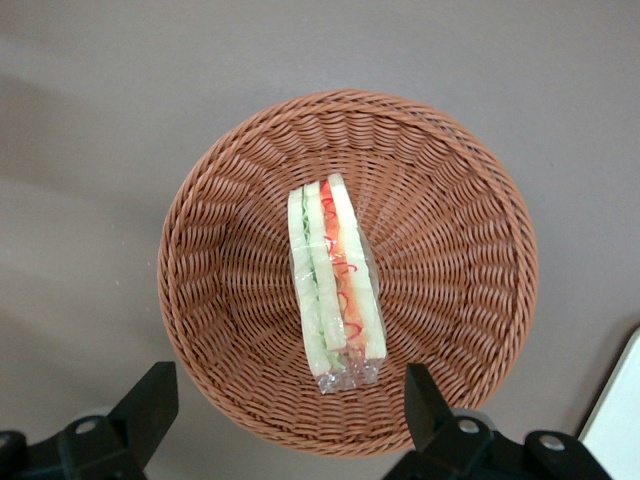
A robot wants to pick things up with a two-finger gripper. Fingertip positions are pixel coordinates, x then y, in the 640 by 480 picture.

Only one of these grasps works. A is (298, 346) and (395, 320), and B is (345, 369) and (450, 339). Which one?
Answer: A

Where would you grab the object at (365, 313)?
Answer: [[288, 327], [396, 303]]

